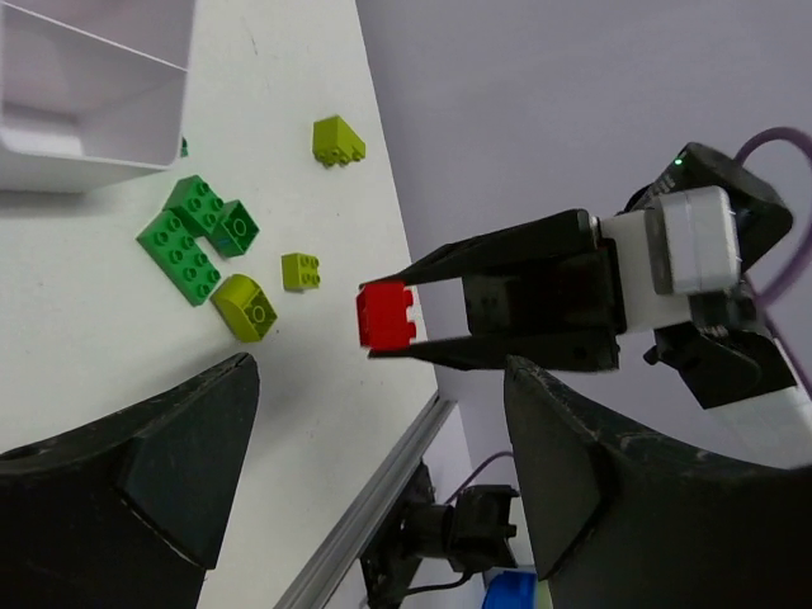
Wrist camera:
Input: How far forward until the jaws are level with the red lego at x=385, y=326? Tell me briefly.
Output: 2.5 inches in the pointing direction.
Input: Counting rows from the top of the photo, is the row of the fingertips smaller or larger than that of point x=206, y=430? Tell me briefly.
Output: The row number is smaller for the fingertips.
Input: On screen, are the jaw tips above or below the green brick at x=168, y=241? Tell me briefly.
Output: The jaw tips appear below the green brick at x=168, y=241 in the picture.
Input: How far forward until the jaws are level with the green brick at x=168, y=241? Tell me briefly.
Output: 6.5 inches in the pointing direction.
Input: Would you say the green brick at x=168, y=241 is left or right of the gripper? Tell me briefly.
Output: Going by the photo, left.
